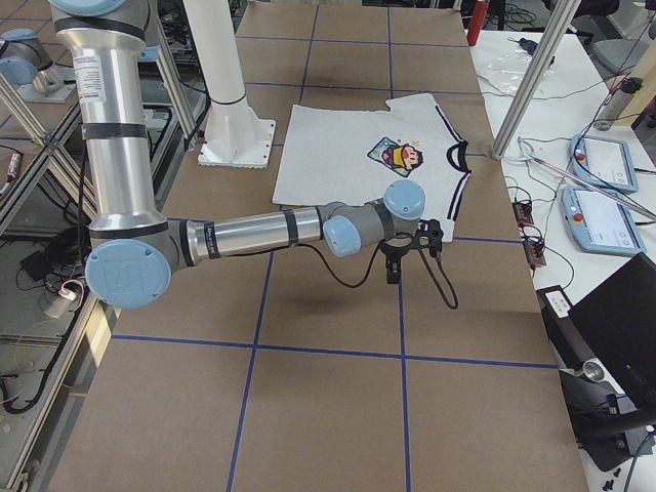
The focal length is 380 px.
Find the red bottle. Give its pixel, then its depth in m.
(478, 16), 1.996 m
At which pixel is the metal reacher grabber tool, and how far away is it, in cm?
(526, 150), 162.0 cm
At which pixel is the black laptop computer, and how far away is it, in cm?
(614, 323), 88.0 cm
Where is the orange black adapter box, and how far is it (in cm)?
(522, 210), 138.3 cm
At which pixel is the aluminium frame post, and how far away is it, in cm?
(557, 21), 102.5 cm
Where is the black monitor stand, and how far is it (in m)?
(609, 425), 0.885 m
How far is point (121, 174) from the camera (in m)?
0.572
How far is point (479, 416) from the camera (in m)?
0.924
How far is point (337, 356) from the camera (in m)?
1.005
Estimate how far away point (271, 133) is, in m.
1.496
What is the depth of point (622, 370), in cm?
90.2
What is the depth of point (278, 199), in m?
1.308
